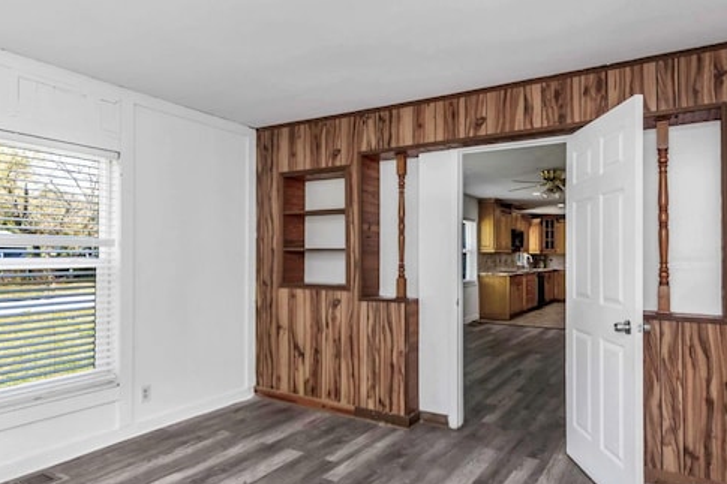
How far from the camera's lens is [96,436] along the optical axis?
3380 millimetres

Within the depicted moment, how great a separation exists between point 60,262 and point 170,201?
950mm

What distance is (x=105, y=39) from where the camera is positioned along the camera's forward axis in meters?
2.78

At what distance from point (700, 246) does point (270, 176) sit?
134 inches

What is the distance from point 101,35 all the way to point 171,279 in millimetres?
1876

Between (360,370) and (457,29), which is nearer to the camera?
(457,29)

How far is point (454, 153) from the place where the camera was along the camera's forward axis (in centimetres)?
385

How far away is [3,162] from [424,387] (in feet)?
10.7

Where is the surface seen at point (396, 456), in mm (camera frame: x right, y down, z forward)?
(217, 1417, 3276)

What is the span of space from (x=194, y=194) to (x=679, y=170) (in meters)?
3.51

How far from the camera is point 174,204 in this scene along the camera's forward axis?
3985 mm

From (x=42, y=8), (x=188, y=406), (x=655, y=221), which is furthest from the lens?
(x=188, y=406)

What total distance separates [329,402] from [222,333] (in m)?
1.11

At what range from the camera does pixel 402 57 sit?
301 centimetres

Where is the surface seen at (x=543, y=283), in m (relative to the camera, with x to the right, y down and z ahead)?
(4.21, 0.99, 11.62)

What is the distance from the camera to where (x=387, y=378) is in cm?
392

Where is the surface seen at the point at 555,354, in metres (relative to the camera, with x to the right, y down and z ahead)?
(2.49, 1.46, 6.43)

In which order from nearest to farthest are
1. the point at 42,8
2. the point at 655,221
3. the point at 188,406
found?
1. the point at 42,8
2. the point at 655,221
3. the point at 188,406

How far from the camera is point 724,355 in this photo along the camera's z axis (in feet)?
8.81

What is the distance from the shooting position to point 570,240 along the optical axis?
3.29 meters

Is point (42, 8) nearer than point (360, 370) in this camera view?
Yes

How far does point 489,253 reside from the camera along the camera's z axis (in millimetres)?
9855

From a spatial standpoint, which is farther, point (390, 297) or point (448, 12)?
point (390, 297)
